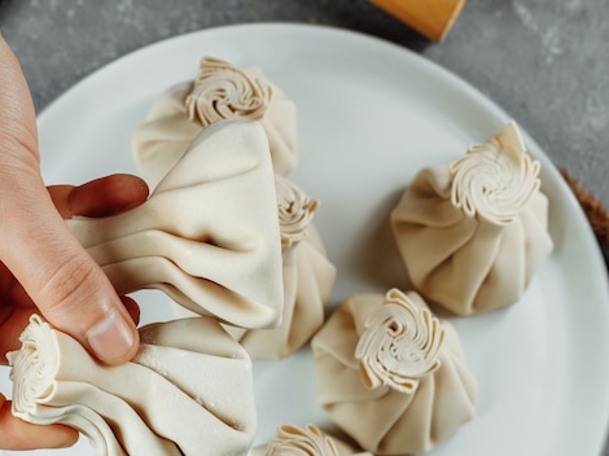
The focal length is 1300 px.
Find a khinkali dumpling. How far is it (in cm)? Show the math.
Location: (145, 408)
Opposite edges: (11, 364), (249, 444)
Size in the image = sqrt((249 - 11)^2 + (444 - 364)^2) = 251 px
Physical size: about 8.3 cm
Depth = focal length * physical size / size in the image = 1300 * 8.3 / 251 = 43.0 cm
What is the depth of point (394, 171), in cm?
61.4
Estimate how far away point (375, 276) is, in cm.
60.1
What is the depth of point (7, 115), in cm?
45.1
